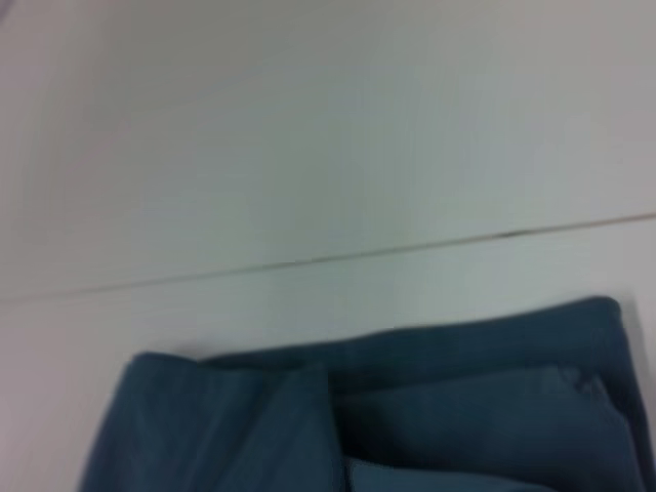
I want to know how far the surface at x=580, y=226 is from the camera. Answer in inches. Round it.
12 inches

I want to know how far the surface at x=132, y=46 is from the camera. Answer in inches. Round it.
25 inches

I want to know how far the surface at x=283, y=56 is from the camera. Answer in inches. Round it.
20 inches

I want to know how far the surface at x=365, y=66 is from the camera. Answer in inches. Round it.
18 inches

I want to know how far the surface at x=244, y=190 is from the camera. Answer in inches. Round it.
17 inches

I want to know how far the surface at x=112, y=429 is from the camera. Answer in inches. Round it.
13 inches

